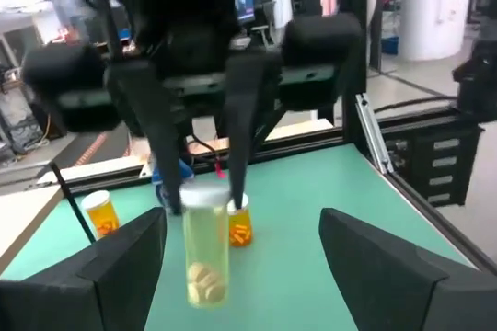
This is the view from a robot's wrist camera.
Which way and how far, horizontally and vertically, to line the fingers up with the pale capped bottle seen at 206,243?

15 mm left, 22 mm down

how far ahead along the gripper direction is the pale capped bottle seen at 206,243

about 18 mm

